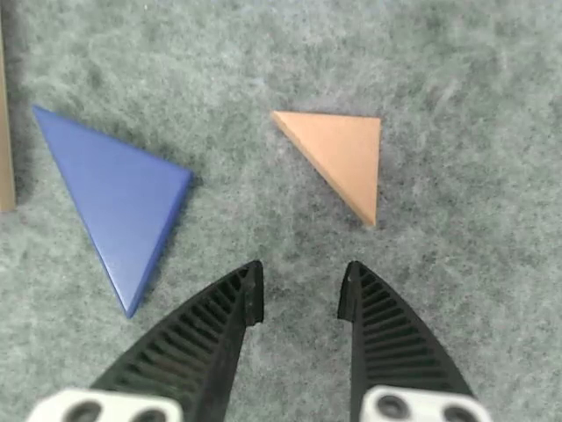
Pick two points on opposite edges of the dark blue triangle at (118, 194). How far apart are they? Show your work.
Actual size ≈ 3.1 cm
Edges: (78, 213), (179, 166)
Size in pixels = √((179 - 78)² + (213 - 166)²) = 111 px
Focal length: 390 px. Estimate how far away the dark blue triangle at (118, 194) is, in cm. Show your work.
Depth = focal length · actual size / size in pixels = 390 · 3.1 / 111 = 10.9 cm
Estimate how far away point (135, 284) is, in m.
0.117
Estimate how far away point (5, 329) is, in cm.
12.1
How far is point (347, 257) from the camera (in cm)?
13.3
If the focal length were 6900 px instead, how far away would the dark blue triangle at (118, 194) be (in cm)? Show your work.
Depth = focal length · actual size / size in pixels = 6900 · 3.1 / 111 = 192.7 cm
